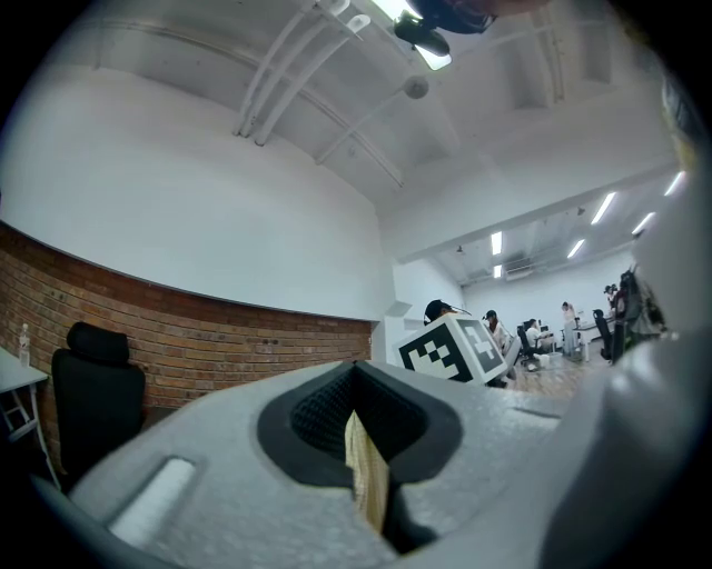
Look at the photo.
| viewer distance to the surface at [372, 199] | 2248 mm |
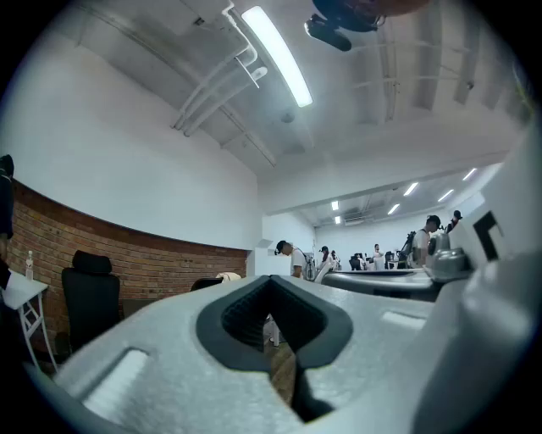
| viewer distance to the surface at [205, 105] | 1224 mm |
